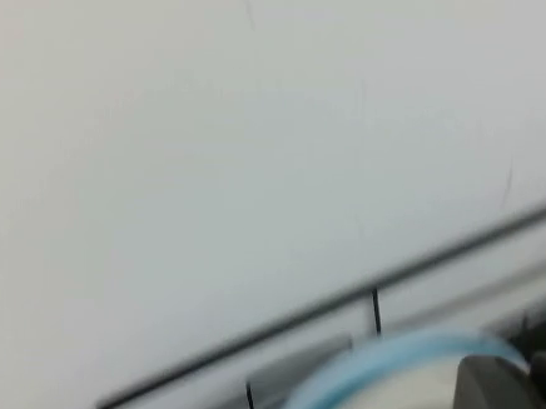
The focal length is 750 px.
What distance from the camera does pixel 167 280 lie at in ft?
1.64

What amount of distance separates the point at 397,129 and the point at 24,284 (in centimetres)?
26.0

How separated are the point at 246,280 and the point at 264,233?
1.56 inches

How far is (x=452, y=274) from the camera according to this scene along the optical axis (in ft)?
2.03

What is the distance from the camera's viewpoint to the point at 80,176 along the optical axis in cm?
42.9

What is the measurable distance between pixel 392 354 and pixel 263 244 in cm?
12.1

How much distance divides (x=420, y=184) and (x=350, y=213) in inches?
2.19

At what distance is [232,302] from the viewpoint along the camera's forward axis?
0.53 meters

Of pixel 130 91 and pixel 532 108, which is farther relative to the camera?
pixel 532 108

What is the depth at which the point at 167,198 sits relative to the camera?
1.519 ft

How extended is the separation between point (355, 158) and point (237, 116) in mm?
98

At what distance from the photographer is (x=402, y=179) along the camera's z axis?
1.769 ft

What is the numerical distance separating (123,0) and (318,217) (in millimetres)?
211

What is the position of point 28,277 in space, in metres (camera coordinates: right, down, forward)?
(-0.148, 0.044, 0.450)

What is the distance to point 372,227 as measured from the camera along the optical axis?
553 mm

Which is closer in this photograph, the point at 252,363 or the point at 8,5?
the point at 8,5

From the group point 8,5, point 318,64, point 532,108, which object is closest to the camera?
point 8,5

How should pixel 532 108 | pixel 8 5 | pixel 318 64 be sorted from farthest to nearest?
pixel 532 108 → pixel 318 64 → pixel 8 5

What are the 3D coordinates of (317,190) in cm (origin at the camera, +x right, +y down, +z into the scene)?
(3.0, -0.9, 51.3)

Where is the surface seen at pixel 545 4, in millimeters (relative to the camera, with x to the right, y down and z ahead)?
(172, -127, 499)

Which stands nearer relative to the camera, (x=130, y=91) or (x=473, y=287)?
(x=130, y=91)

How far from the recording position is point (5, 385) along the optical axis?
1.597ft

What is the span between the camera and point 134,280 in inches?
19.17
